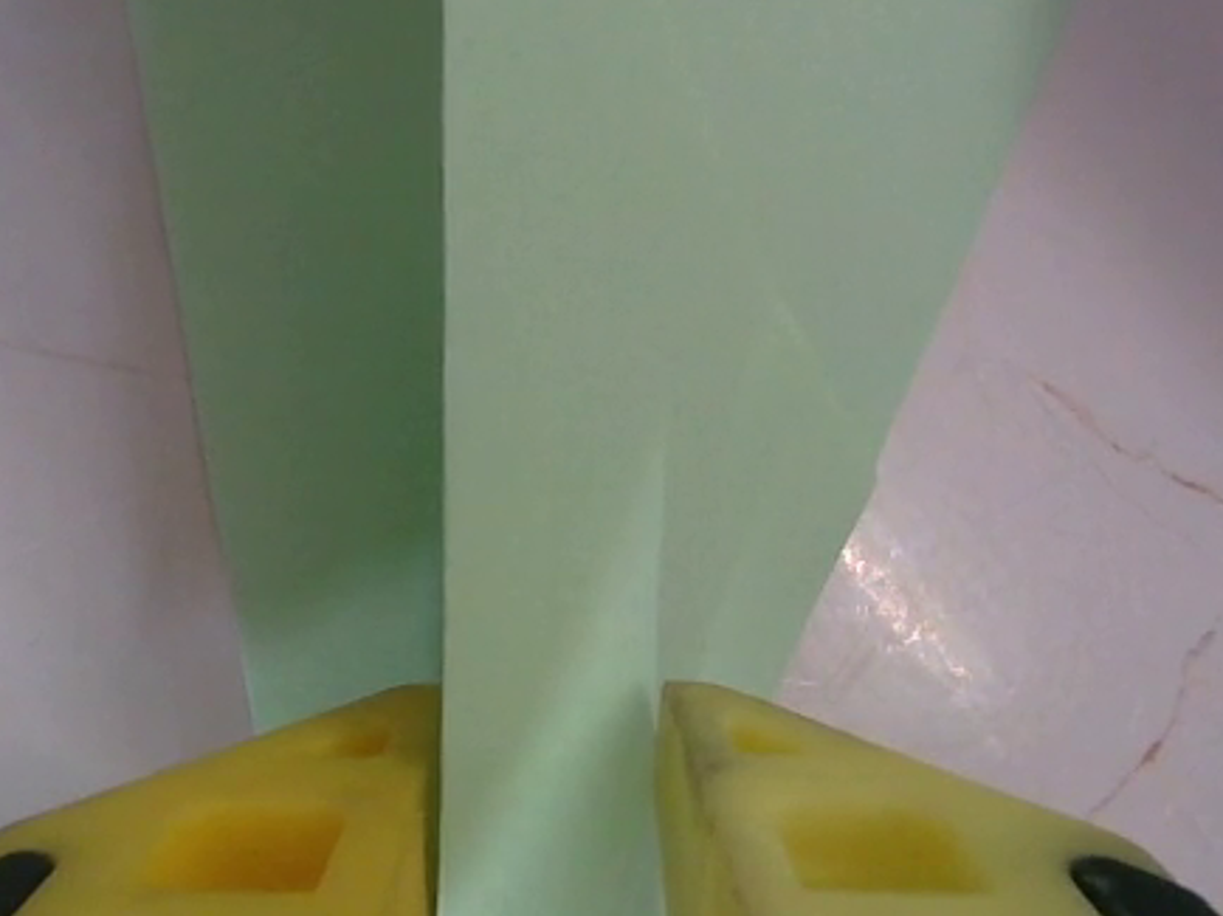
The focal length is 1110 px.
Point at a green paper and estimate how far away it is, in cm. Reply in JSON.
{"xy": [286, 15], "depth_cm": 11.9}
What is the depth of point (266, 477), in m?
0.10
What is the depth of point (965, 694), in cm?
12.3
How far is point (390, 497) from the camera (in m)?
0.11
